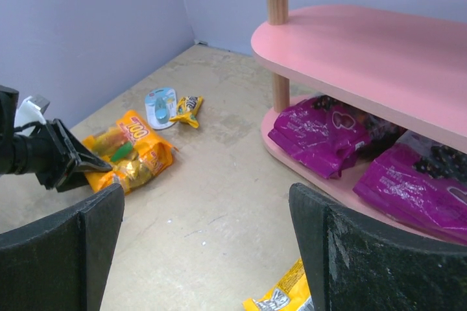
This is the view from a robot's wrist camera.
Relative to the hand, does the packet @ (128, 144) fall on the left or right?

left

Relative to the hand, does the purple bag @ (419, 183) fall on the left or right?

right

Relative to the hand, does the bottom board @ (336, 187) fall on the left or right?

right

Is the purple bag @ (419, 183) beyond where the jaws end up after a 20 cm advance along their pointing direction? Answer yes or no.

no

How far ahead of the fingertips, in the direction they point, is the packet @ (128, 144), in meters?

0.254 m

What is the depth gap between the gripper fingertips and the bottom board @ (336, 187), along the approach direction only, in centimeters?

13.4 cm

